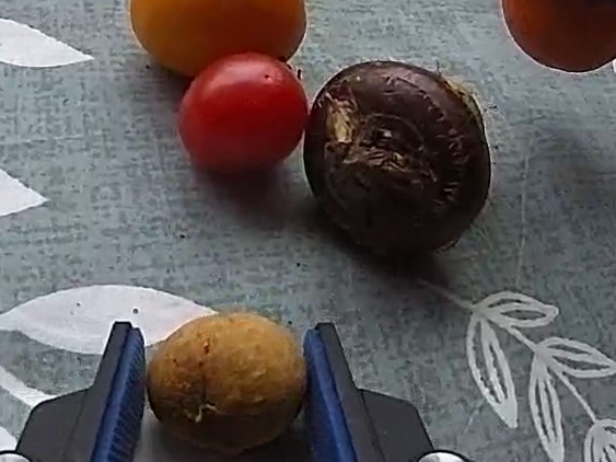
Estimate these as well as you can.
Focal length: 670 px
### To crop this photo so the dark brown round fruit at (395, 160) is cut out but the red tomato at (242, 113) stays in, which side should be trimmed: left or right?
Right.

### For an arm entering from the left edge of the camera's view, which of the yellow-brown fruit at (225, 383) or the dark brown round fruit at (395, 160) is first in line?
The yellow-brown fruit.

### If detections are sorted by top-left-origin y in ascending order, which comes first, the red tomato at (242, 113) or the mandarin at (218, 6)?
The mandarin.

